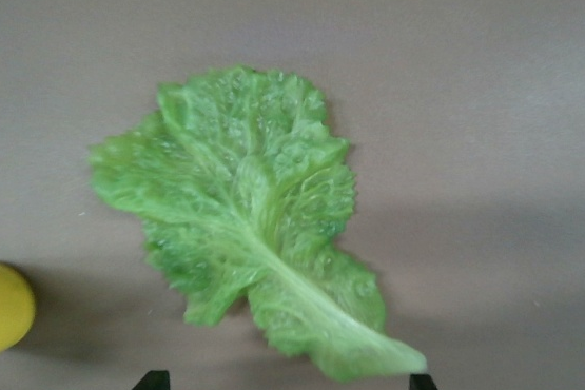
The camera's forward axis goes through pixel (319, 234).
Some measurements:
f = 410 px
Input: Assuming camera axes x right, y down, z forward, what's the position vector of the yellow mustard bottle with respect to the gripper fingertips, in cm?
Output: [-14.1, -3.0, 3.2]
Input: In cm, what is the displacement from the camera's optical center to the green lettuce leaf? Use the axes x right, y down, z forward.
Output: [-4.0, -2.7, 19.0]
